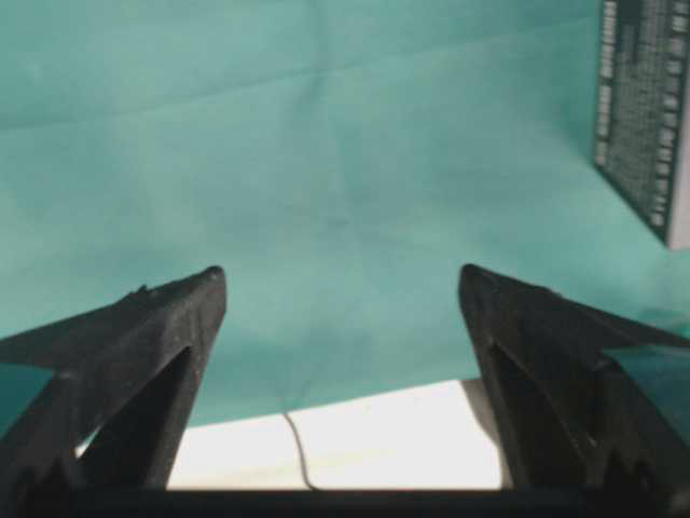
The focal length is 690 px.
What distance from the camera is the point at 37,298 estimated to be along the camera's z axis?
0.409m

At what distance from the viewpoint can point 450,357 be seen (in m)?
0.459

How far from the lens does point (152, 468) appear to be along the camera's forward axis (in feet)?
0.417

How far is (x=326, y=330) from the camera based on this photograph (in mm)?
439

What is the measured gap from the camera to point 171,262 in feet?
1.325

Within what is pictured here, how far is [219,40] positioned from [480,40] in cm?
13.2

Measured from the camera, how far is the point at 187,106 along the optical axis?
0.355m

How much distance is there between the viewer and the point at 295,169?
1.245 feet

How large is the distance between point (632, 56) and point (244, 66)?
0.188m

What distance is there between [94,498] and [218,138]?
0.286 m

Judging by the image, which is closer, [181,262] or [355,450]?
[181,262]

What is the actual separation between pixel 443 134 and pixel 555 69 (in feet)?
0.220

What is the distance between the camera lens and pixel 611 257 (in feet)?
1.406

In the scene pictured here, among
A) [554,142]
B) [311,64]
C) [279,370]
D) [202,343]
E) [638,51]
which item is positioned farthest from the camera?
[279,370]

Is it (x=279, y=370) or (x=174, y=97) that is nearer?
(x=174, y=97)

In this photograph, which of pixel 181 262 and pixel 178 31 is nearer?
pixel 178 31

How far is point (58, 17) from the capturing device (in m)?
0.326

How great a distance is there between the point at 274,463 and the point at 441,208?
23.1 centimetres

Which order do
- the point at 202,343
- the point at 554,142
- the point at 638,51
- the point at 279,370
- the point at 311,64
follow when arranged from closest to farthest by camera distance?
the point at 202,343 < the point at 638,51 < the point at 311,64 < the point at 554,142 < the point at 279,370

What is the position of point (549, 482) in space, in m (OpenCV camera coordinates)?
(0.038, 0.041, 0.122)

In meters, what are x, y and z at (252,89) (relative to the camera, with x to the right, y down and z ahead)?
(-0.042, -0.085, 0.353)

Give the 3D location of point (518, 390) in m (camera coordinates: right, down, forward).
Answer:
(0.037, 0.027, 0.136)

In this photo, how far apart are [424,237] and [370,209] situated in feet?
0.127
